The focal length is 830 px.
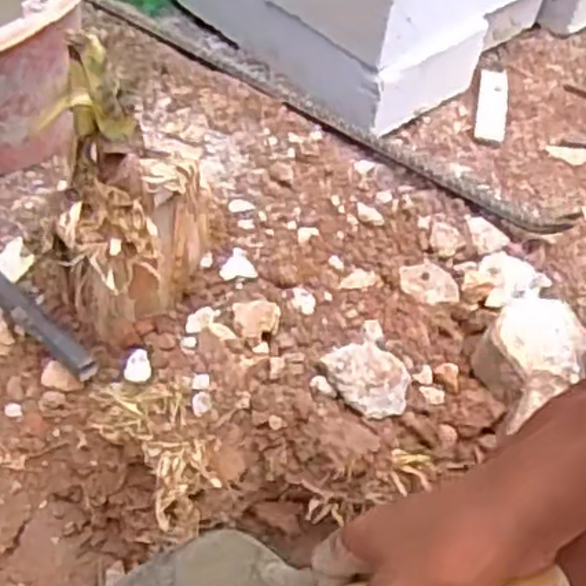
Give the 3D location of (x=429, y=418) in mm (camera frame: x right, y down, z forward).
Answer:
(128, 119, 780)

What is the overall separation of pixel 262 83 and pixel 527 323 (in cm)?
48.1

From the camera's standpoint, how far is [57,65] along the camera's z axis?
32.75 inches

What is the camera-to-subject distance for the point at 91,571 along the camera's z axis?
31.66 inches

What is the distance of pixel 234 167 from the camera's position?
0.926 meters

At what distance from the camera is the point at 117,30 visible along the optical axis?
1123 mm

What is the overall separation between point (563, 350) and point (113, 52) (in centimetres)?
67.8

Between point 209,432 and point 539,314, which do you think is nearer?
point 209,432

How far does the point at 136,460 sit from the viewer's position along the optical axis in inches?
28.88

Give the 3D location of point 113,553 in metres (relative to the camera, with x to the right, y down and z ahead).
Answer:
(-0.179, 0.260, 0.809)

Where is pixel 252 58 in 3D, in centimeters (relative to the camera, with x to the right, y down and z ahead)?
(-5.6, -31.8, 112.8)

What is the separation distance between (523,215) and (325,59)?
0.308m

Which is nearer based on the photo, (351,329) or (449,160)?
(351,329)

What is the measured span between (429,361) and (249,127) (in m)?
0.372

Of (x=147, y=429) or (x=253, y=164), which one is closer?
(x=147, y=429)

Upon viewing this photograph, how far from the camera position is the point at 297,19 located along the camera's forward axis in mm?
1028

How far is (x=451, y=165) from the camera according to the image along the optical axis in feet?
3.313

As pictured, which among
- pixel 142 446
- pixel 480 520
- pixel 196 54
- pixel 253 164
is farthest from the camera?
pixel 196 54

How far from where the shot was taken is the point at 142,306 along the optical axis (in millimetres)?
780

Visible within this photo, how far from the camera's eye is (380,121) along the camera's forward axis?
1018 mm

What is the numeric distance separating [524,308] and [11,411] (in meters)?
0.505

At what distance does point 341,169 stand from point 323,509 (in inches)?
16.39

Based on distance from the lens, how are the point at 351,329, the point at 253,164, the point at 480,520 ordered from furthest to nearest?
the point at 253,164, the point at 351,329, the point at 480,520
